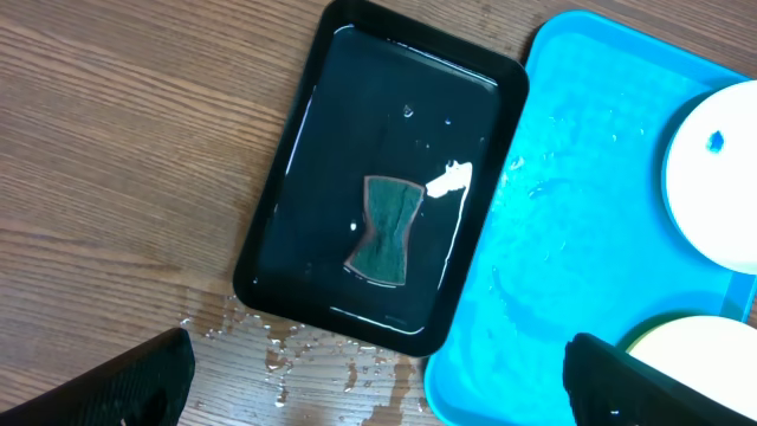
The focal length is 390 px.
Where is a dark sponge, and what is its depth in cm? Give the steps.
Location: (385, 228)
Edge pixels: (373, 281), (396, 178)
Span in the image = √((396 − 373)² + (281 − 178)²) = 106 px
Actual span ≈ 9.3 cm
Depth = focal length × actual span / span in the image = 390 × 9.3 / 106 = 34.2 cm
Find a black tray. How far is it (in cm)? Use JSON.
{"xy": [369, 317], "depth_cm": 35.7}
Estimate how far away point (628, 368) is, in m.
0.074
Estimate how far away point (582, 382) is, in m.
0.088
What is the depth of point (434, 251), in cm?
36.1
